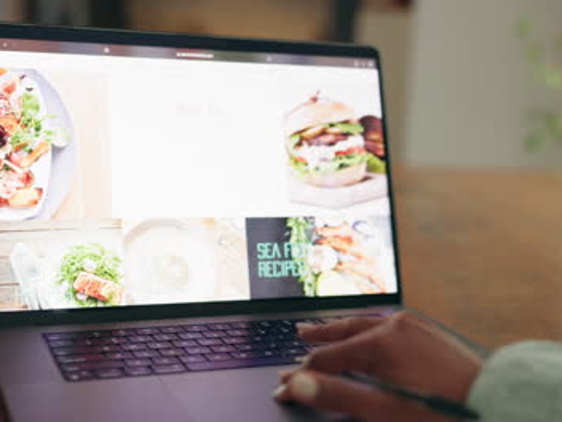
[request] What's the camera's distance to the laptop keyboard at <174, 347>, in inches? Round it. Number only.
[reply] 42
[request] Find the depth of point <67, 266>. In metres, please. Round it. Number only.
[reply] 1.10
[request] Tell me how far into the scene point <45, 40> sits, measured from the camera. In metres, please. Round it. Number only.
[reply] 1.13
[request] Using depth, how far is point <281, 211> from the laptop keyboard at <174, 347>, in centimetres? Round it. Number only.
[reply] 18
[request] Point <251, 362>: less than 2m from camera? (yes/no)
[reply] Yes
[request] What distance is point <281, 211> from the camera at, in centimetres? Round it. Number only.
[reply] 119
